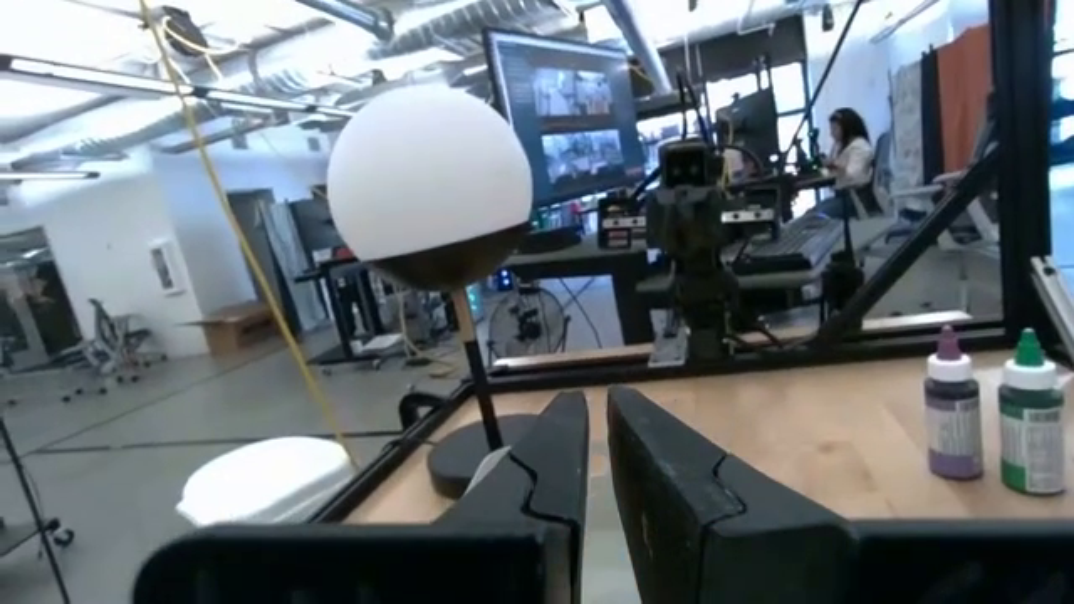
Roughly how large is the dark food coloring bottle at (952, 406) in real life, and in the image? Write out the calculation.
Actual size ≈ 12.0 cm
Endpoints: (948, 326), (956, 478)
Size in the image = √((956 - 948)² + (478 - 326)²) = 152 px
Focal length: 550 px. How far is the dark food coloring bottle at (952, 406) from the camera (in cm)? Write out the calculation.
Depth = focal length · actual size / size in the image = 550 · 12.0 / 152 = 43.4 cm
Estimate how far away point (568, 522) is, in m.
0.059
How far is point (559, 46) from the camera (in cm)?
144.3
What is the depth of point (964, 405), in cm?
40.5
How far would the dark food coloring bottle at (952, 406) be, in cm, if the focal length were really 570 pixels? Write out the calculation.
Depth = focal length · actual size / size in the image = 570 · 12.0 / 152 = 45.0 cm
